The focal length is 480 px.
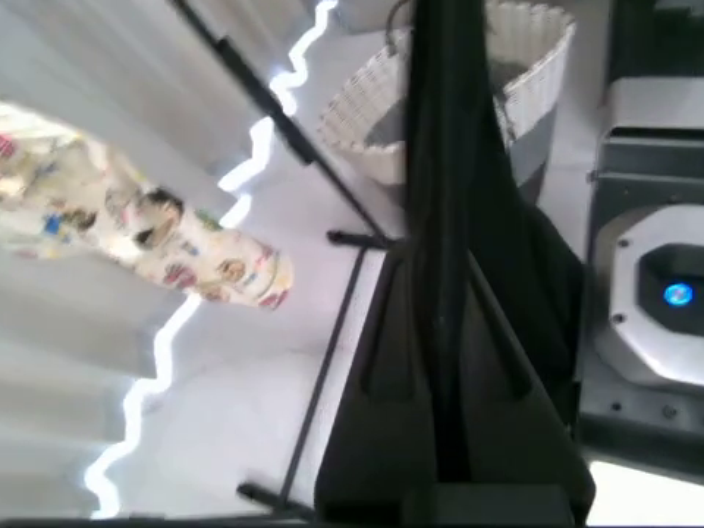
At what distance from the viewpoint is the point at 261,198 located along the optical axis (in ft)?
4.956

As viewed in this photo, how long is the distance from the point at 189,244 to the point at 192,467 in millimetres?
778

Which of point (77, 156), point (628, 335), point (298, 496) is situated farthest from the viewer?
point (298, 496)

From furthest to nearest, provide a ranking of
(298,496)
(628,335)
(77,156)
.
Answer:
(298,496), (77,156), (628,335)

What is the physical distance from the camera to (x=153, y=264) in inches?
26.72

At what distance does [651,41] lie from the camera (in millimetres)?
368

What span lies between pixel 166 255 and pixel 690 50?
2.067 feet

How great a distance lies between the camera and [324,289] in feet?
4.374

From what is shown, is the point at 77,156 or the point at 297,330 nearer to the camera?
the point at 77,156

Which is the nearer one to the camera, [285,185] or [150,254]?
[150,254]

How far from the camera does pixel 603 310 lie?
329 millimetres

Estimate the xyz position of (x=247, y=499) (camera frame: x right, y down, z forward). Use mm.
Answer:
(-247, 559, 1146)

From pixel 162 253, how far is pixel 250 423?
702mm

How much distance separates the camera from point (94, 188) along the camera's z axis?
1.864 ft

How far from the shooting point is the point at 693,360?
292 mm

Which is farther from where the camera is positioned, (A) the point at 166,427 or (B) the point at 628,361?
(A) the point at 166,427

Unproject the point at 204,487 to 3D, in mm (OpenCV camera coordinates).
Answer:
(-359, 549, 1192)

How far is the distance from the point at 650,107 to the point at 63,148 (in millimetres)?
556

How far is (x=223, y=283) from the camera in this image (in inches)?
29.45

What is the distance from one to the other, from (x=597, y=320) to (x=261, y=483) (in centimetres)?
103.6

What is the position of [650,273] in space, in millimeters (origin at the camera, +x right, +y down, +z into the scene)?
(218, 7, 334)

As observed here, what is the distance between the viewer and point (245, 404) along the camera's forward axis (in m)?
1.255

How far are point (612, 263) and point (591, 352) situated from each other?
0.067 meters
